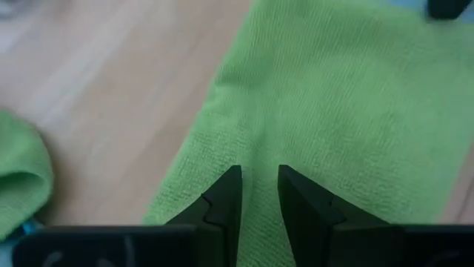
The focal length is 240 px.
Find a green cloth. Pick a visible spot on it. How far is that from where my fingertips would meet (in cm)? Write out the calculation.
Where the fingertips would meet: at (261, 177), depth: about 11.0 cm
Green cloth: at (339, 101), depth: about 13.0 cm
Ahead = object depth - fingertip depth = 13.0 - 11.0 = 2.0 cm
Right of the fingertips: about 4.5 cm
Down from the fingertips: about -3.8 cm
Distance = sqrt(ahead^2 + right^2 + down^2) = sqrt(2.0^2 + 4.5^2 + (-3.8)^2) = 6.2 cm
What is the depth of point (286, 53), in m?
0.140
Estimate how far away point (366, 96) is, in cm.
13.0
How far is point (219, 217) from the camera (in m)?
0.061
